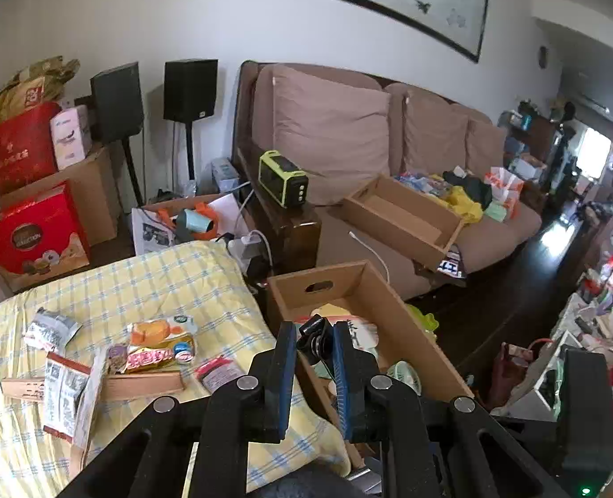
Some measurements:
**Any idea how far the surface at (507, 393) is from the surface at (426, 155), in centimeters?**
114.4 centimetres

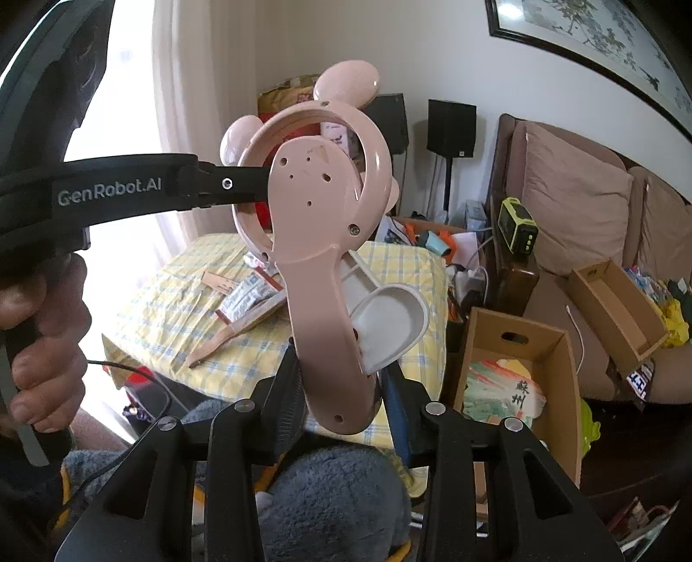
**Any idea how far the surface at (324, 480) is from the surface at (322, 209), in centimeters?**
22.0 centimetres

